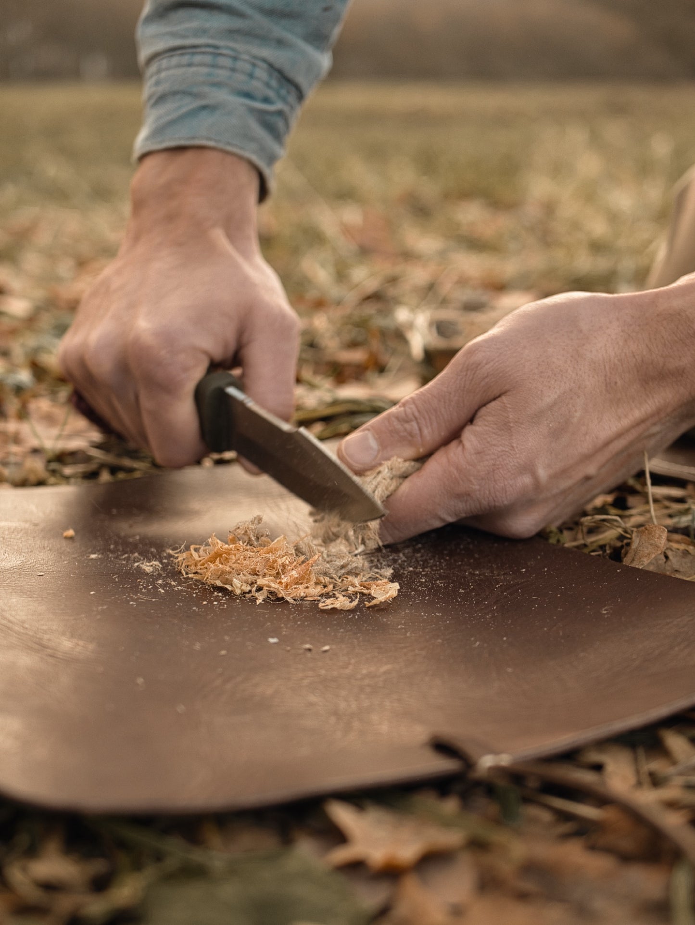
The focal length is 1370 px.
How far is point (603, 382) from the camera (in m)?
0.707
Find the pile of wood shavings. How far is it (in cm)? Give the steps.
Location: (304, 557)
Opposite edges: (185, 576), (377, 542)
Size in pixels = √((377 − 185)² + (576 − 542)²) = 195 px
Actual size ≈ 9.7 cm
Depth = focal length × actual size ÷ size in pixels = 1370 × 9.7 ÷ 195 = 68.1 cm
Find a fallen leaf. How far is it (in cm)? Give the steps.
Location: (387, 837)
Opposite edges: (331, 820), (463, 844)
Size in pixels = √((463 − 331)² + (844 − 820)²) = 134 px
Actual size ≈ 5.1 cm
Depth = focal length × actual size ÷ size in pixels = 1370 × 5.1 ÷ 134 = 52.1 cm
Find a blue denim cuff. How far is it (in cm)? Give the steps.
Location: (218, 107)
Opposite edges: (145, 92), (293, 121)
Size in pixels = √((293 − 145)² + (121 − 92)²) = 151 px
Actual size ≈ 9.5 cm
Depth = focal length × actual size ÷ size in pixels = 1370 × 9.5 ÷ 151 = 86.2 cm
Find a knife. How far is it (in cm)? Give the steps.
Location: (279, 449)
Opposite edges: (195, 388), (375, 518)
Size in pixels = √((375 − 195)² + (518 − 388)²) = 222 px
Actual size ≈ 11.8 cm
Depth = focal length × actual size ÷ size in pixels = 1370 × 11.8 ÷ 222 = 72.8 cm
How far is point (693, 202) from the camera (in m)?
0.958
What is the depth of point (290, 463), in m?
0.723
